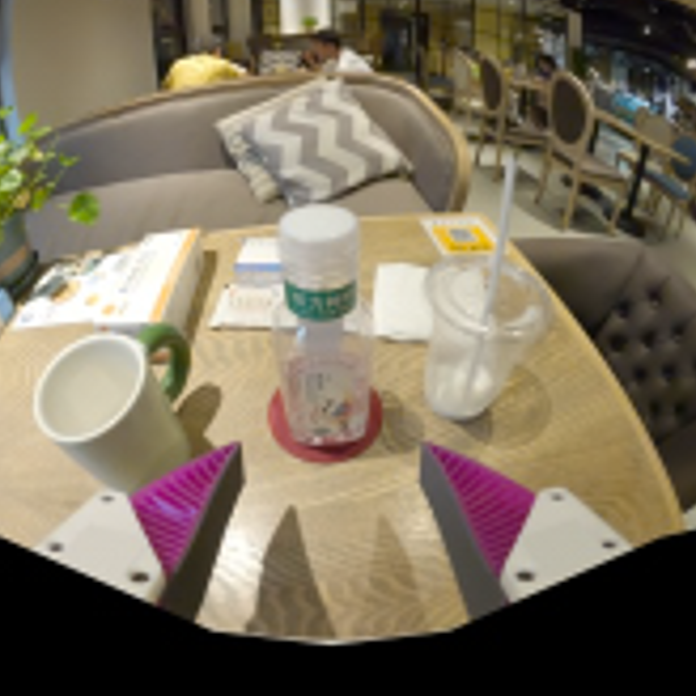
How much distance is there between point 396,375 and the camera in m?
0.315

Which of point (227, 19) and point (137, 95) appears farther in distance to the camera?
point (227, 19)

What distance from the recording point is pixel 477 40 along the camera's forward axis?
13.521ft

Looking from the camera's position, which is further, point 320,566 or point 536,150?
point 536,150

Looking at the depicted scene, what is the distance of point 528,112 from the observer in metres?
3.058

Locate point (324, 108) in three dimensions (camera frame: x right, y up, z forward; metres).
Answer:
(-0.066, 0.741, 0.981)

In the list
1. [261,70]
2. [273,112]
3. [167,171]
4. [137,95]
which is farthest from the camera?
[261,70]

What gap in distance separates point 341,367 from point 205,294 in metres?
0.245

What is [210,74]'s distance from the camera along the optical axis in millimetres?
1537

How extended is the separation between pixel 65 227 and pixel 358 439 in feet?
4.054

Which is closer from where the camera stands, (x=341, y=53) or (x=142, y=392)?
(x=142, y=392)

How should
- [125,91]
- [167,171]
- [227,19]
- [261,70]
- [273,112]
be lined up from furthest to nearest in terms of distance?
[227,19] > [261,70] > [125,91] > [167,171] > [273,112]

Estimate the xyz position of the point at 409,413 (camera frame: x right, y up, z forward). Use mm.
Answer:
(49, -52, 289)

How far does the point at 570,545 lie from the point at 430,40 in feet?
21.416

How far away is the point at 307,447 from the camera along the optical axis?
0.267 meters

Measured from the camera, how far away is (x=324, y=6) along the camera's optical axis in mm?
3107

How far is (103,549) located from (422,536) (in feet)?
0.661

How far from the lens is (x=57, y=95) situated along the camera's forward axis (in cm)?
113.9

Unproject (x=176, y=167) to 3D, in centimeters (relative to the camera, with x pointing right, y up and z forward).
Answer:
(-63.3, 65.2, 114.3)

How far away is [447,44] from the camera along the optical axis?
4.264 metres

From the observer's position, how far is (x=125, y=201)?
3.332ft

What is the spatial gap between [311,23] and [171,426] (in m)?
4.988

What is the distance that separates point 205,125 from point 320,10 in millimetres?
3958
